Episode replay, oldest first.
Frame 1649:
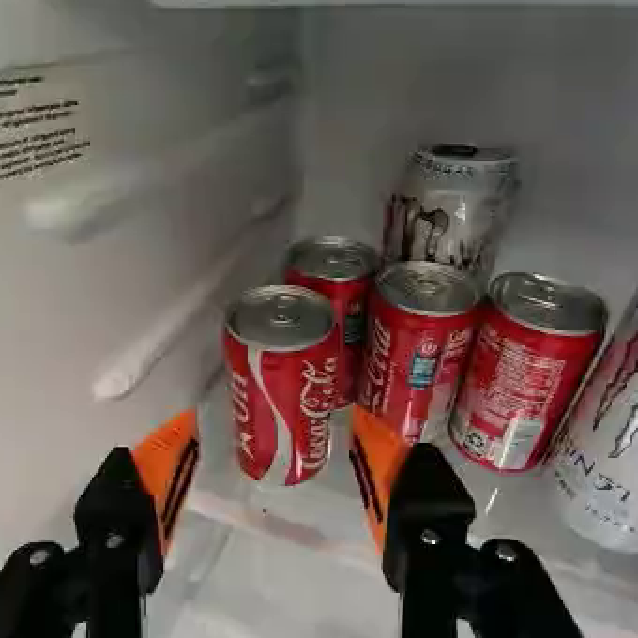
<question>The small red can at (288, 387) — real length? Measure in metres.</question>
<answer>0.111</answer>
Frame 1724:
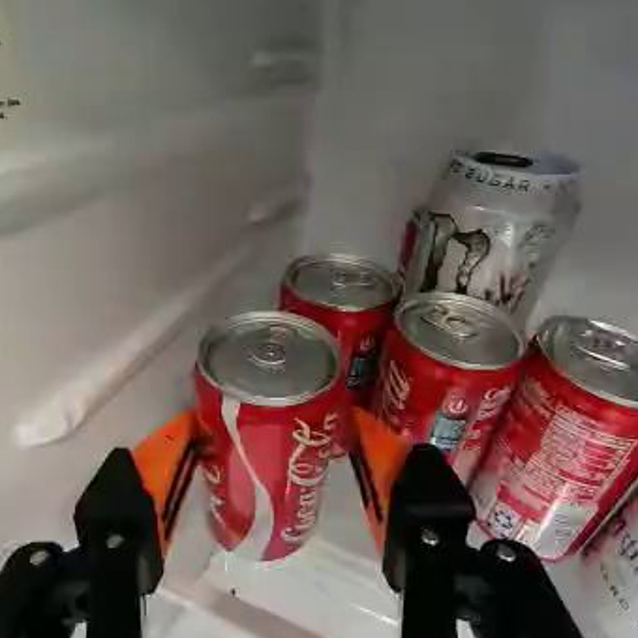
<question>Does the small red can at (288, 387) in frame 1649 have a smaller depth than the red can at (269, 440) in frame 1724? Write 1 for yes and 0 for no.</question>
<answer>0</answer>
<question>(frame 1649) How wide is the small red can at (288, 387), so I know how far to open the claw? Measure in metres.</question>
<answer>0.050</answer>
